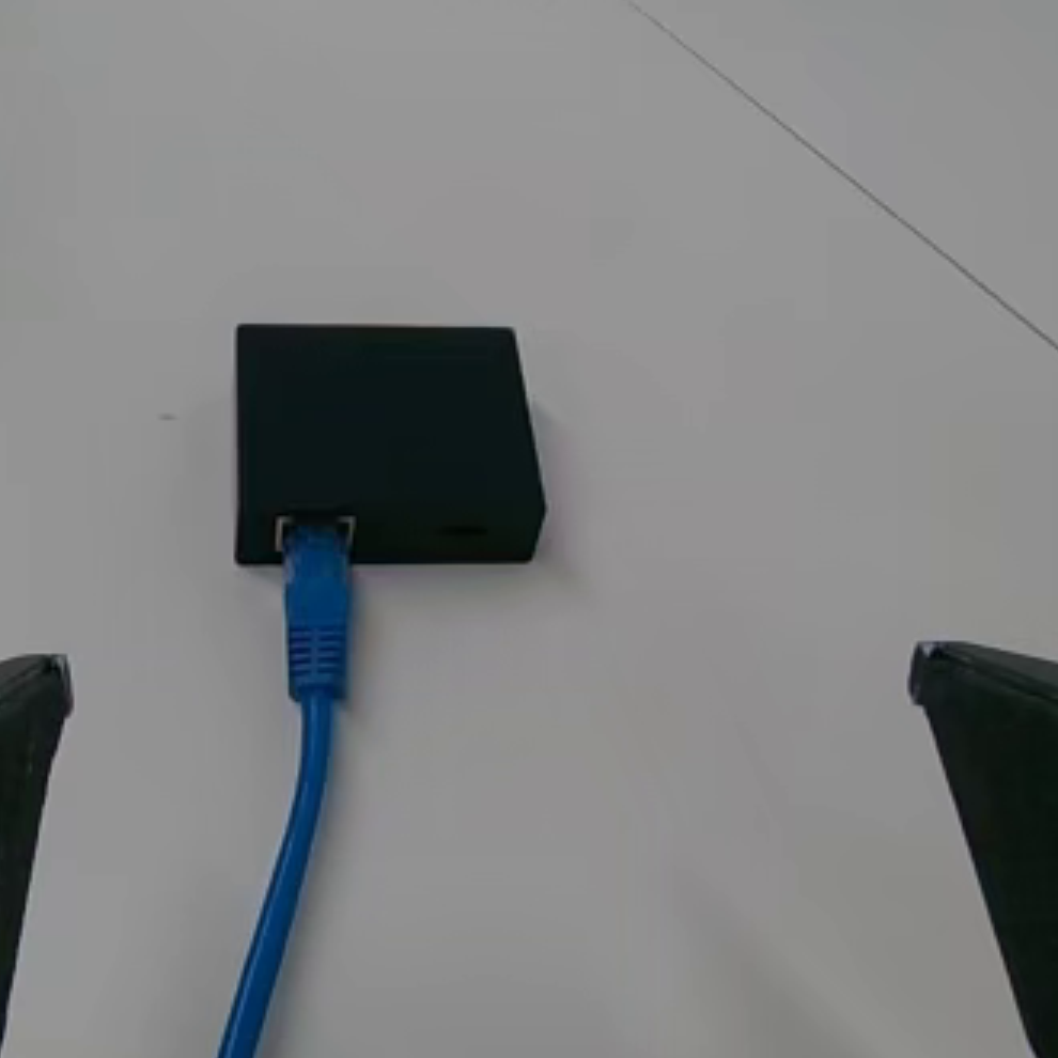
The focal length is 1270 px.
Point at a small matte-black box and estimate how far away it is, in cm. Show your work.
Position in the image: (395, 431)
Edges: (238, 444), (533, 444)
Size in pixels = 533 - 238 = 295 px
Physical size ≈ 5.1 cm
Distance = focal length × physical size / size in pixels = 1270 × 5.1 / 295 = 22.0 cm
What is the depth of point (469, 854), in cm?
19.0
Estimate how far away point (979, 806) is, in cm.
9.3
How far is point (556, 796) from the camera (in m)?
0.198
